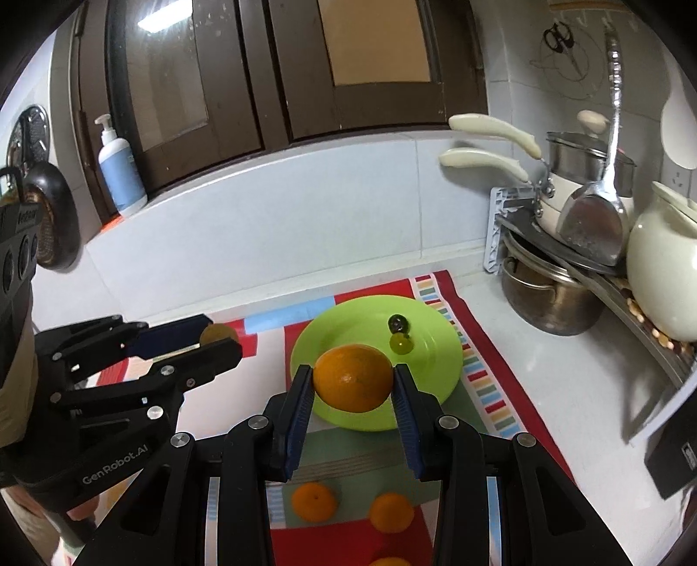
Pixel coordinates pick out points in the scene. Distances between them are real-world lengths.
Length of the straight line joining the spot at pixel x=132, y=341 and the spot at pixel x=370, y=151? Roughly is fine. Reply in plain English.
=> It's about 14 inches.
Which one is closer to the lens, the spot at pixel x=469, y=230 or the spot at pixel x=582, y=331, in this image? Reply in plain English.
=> Going with the spot at pixel x=582, y=331.
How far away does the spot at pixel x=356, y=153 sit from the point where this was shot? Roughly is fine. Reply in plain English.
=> It's roughly 13 inches from the lens.
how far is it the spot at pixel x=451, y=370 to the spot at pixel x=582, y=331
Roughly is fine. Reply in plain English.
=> They're about 9 inches apart.
